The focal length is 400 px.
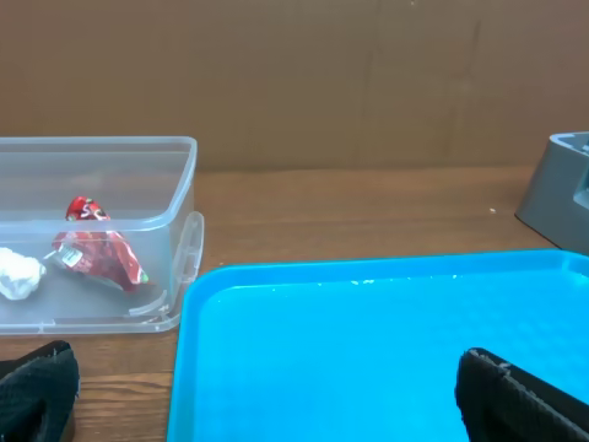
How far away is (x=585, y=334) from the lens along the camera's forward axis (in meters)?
0.34

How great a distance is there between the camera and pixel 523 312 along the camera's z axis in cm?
36.4

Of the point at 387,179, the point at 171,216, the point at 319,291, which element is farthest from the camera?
the point at 387,179

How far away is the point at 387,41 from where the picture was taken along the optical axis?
0.55 meters

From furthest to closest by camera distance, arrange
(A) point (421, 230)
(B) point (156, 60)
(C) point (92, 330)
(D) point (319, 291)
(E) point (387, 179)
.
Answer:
(E) point (387, 179)
(B) point (156, 60)
(A) point (421, 230)
(D) point (319, 291)
(C) point (92, 330)

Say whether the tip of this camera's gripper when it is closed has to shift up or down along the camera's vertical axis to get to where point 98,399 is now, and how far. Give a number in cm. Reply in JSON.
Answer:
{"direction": "down", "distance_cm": 8.9}

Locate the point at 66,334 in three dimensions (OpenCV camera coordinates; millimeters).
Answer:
(-186, 93, 312)

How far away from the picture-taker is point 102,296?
304 millimetres

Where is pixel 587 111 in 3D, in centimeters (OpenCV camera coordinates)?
(45.1, -17.0, 64.2)

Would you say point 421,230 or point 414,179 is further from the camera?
point 414,179

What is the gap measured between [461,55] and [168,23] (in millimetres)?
403

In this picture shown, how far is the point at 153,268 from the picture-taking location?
0.961 feet

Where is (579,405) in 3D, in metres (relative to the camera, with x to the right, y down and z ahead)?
(0.047, 0.031, 0.068)

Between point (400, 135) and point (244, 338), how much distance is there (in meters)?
0.43

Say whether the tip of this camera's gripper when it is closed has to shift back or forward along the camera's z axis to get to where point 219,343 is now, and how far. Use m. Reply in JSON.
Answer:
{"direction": "forward", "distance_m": 0.217}

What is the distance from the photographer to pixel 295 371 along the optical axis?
11.55 inches

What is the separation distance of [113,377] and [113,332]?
4.6cm

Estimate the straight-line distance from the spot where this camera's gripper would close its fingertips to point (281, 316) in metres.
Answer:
0.25

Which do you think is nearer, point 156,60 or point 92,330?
point 92,330

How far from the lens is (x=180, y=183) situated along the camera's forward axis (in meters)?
0.32

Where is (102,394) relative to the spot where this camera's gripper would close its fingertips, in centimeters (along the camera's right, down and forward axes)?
(-12.7, 8.8, 17.4)

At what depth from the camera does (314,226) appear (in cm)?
48.1

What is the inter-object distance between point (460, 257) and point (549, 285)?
0.09 metres

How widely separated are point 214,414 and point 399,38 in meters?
0.51

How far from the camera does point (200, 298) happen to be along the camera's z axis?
34.6cm

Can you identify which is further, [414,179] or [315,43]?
[414,179]

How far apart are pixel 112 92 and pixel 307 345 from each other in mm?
441
